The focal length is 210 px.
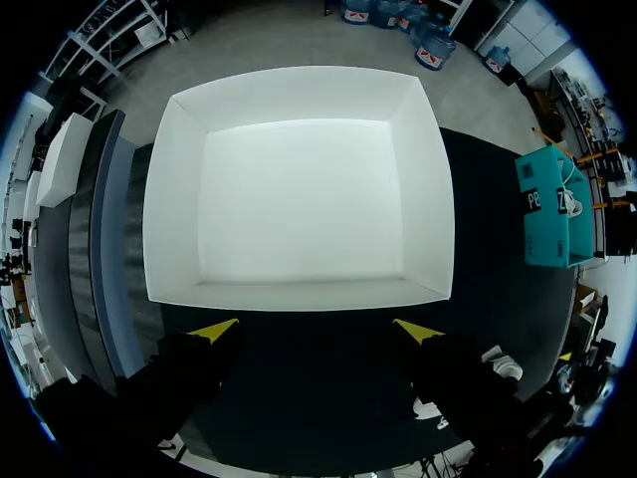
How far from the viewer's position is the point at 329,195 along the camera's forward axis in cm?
34.5

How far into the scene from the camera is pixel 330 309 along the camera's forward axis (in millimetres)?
210

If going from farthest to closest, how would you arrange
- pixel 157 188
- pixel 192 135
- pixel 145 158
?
pixel 145 158
pixel 192 135
pixel 157 188

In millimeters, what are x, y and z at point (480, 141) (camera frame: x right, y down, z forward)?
(397, -249, 350)

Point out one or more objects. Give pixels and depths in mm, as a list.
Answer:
- white box [300, 194]: 345 mm

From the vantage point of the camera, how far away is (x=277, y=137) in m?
0.344

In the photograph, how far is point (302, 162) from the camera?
0.345 m

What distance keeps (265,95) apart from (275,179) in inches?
5.85

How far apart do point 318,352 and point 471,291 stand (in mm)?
338

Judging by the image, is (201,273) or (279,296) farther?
(201,273)

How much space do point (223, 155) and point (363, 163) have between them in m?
0.259

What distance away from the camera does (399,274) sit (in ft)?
1.136

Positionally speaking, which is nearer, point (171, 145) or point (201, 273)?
point (171, 145)

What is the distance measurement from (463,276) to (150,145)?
0.757m

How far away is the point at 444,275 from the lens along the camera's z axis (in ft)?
0.718

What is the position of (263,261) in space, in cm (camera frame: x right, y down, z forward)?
(-9.0, 2.9, 34.5)

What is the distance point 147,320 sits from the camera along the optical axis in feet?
1.143

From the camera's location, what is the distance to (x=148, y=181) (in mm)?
204
